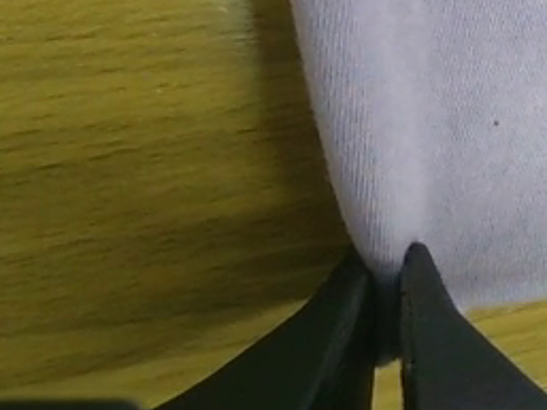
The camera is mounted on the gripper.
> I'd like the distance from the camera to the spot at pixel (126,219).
It's about 13.3 cm away.
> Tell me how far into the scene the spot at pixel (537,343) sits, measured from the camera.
Depth: 18.0 cm.
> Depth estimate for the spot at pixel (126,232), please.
13.5 cm.
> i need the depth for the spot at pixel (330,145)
Roughly 13.2 cm.
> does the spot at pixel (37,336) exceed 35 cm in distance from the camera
No.
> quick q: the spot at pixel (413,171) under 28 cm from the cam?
Yes.
